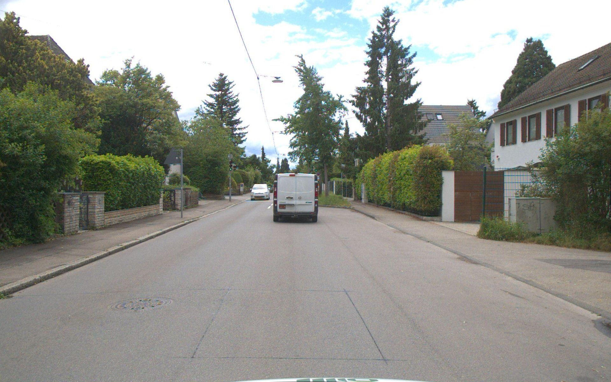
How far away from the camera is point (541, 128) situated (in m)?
28.0

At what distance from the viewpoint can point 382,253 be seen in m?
11.9

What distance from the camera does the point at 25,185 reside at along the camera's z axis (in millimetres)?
11881

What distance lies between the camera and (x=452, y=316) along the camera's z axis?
6.21 metres

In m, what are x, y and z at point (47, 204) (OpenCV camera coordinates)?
(-6.29, 0.37, 12.30)

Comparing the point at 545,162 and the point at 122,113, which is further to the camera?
the point at 122,113

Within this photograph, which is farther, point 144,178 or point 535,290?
point 144,178

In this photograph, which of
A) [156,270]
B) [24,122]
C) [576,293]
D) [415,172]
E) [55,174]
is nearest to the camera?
[576,293]

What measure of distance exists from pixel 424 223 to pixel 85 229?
1253cm

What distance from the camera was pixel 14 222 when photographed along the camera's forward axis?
1169 centimetres

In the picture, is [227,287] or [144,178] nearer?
[227,287]

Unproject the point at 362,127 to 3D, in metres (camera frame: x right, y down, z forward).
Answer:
(4.63, -5.13, 45.80)

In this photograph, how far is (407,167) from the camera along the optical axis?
80.5 ft

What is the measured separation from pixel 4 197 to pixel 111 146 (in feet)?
71.5

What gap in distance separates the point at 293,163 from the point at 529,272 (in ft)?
181

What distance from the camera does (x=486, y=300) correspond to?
7.17 meters

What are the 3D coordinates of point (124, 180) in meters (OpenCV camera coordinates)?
(-6.61, -0.23, 18.23)

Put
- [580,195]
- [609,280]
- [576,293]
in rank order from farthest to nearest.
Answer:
[580,195]
[609,280]
[576,293]

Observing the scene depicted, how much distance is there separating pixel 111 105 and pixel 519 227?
91.1ft

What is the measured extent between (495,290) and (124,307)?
5.36m

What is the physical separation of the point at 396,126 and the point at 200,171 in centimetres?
1798

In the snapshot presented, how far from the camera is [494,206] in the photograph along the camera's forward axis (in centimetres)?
2200

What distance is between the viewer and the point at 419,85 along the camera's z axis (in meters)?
44.8
